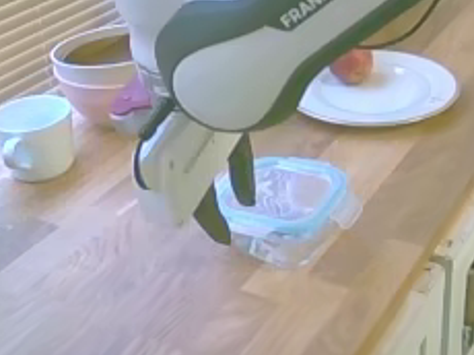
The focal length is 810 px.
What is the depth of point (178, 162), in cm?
64.5
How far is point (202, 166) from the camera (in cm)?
68.4
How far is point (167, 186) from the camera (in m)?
0.637
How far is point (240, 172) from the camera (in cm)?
77.9
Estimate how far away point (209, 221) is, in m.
0.754
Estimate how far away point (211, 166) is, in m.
0.697
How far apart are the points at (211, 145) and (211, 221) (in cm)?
9.5
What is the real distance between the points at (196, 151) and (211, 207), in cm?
7.5
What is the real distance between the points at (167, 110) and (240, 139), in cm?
12.9
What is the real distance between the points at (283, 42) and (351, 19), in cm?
4.3
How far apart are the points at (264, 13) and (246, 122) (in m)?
0.080
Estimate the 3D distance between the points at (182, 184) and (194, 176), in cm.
2.0
